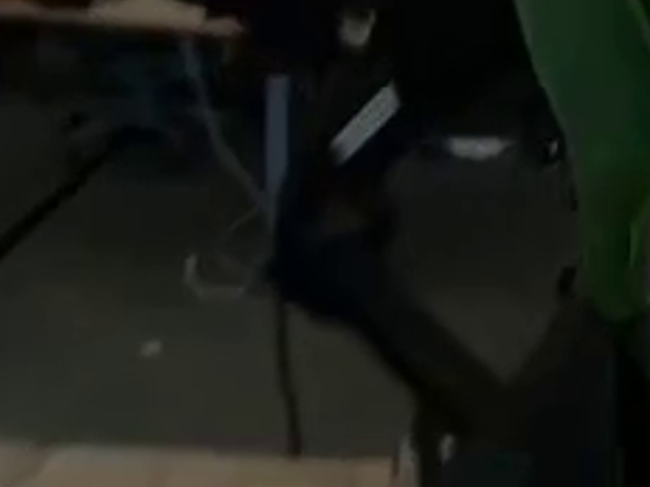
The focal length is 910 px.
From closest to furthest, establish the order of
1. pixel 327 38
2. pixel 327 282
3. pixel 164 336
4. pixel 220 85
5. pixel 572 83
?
1. pixel 572 83
2. pixel 327 38
3. pixel 327 282
4. pixel 164 336
5. pixel 220 85

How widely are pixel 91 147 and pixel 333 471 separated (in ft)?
10.55

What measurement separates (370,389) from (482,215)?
1060 mm

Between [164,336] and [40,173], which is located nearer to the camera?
[164,336]

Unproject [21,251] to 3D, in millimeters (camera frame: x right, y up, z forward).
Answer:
(-884, -19, 3016)

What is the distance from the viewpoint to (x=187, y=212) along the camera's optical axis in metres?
3.30

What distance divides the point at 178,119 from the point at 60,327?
1.29m

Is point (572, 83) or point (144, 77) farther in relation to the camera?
point (144, 77)

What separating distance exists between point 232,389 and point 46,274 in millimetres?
826

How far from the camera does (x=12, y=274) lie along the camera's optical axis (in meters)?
2.89

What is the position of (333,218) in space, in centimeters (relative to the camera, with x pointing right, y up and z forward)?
(0.8, 1.9, 68.6)

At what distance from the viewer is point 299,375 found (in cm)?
240.2

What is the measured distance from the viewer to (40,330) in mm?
2616

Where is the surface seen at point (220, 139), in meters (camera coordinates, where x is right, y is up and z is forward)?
(-0.369, 0.391, 3.552)

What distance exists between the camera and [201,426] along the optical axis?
7.294 feet

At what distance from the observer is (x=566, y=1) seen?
3.43 inches

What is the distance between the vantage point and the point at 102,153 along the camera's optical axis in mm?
3777

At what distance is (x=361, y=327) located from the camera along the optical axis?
0.67 m

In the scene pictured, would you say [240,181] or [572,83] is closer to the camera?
[572,83]

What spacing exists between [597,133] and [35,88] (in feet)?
14.20

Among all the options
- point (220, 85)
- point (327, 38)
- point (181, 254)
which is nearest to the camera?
point (327, 38)

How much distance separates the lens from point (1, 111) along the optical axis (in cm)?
415.2

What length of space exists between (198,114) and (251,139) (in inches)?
11.15
